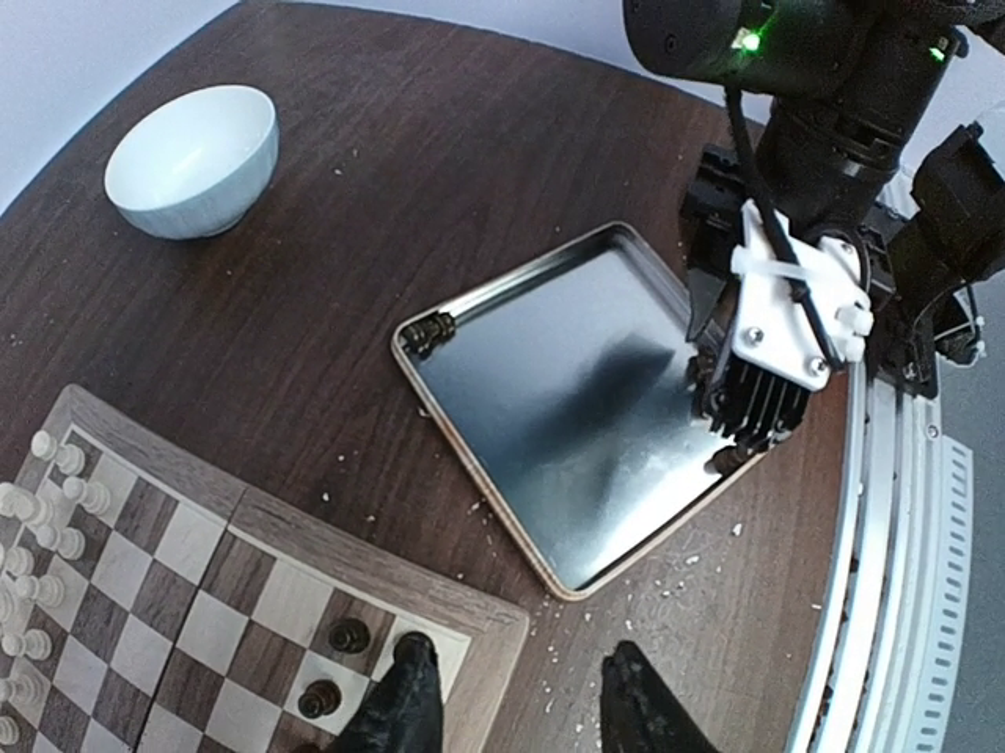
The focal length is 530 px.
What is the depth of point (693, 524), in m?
0.26
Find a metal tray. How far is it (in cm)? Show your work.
Position in the image: (556, 388)
Edges: (507, 275), (675, 527)
Size in the image = sqrt((675 - 507)^2 + (527 - 275)^2) = 303 px
True size: about 17.1 cm
Distance = focal length * true size / size in the image = 530 * 17.1 / 303 = 29.9 cm
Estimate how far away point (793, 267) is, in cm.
16.4
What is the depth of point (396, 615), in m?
0.21
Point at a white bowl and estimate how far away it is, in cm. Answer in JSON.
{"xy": [193, 165], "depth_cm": 30.0}
